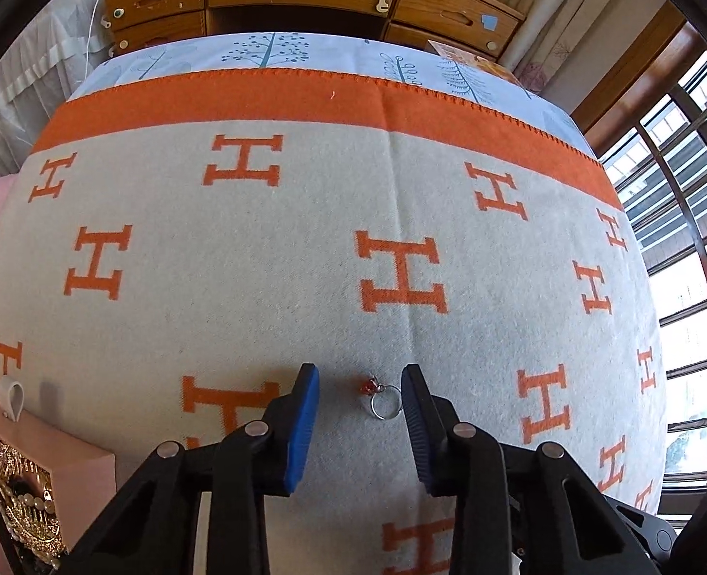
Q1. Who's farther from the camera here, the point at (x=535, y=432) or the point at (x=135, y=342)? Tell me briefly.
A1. The point at (x=535, y=432) is deeper.

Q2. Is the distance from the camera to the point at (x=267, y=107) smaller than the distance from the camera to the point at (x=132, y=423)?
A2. Nope.

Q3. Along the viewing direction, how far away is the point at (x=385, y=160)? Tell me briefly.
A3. 17.9 centimeters.

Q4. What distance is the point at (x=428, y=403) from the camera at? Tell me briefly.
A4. Roughly 9.1 centimeters from the viewpoint.

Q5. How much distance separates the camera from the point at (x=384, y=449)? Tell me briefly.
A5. Somewhere near 12.1 centimeters.

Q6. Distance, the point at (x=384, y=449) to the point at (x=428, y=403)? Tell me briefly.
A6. It comes to 4.7 centimeters.

